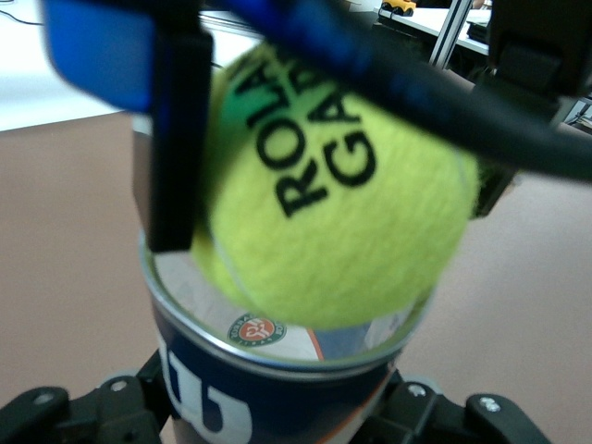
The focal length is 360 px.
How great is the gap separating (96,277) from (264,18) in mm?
323

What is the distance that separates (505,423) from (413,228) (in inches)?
2.57

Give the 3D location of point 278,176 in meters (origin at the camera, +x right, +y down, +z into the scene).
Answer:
(-0.004, -0.009, 0.064)

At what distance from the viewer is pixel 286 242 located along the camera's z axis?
70 mm

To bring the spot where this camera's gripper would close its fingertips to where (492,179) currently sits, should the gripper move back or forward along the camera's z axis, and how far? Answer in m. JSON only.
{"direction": "forward", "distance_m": 0.049}

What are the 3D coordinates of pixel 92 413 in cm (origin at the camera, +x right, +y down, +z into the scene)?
(-5.9, 5.4, 10.2)

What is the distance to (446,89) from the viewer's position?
5.7 cm

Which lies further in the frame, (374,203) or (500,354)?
(500,354)

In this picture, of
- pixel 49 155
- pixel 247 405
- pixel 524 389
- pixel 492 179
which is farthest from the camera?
pixel 49 155

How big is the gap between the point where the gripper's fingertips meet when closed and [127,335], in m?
0.172

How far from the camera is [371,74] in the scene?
0.183ft

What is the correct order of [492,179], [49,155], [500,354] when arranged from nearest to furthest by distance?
1. [492,179]
2. [500,354]
3. [49,155]

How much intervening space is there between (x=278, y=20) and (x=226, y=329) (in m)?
0.124

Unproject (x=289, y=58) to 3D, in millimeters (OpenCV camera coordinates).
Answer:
(-2, -29, 62)

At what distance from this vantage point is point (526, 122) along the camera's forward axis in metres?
0.061

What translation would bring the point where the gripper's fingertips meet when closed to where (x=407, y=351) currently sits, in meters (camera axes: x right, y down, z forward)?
(0.106, 0.048, 0.150)

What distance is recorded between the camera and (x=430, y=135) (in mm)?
60

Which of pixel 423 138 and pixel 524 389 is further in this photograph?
pixel 524 389

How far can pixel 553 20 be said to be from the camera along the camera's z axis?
144mm

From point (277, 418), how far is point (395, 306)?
0.041 metres

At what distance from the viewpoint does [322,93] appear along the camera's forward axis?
62 mm

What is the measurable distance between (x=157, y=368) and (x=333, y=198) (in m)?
0.098

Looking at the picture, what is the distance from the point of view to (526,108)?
15.8 centimetres

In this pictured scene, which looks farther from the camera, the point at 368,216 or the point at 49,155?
the point at 49,155

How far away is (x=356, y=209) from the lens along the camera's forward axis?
66 mm

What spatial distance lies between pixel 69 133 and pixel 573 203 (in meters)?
0.750

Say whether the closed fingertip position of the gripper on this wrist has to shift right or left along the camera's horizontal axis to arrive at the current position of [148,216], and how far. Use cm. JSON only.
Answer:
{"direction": "left", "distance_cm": 1.9}
